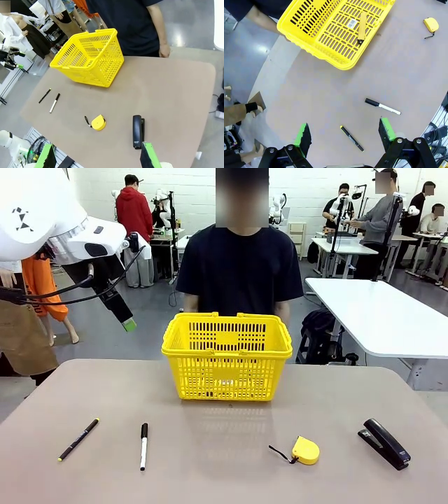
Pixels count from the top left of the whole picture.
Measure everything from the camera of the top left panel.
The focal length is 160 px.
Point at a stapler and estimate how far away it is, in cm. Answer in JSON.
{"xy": [137, 130], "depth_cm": 52.6}
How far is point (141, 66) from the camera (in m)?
0.747
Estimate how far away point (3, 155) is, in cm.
267.2
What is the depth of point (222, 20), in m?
0.627
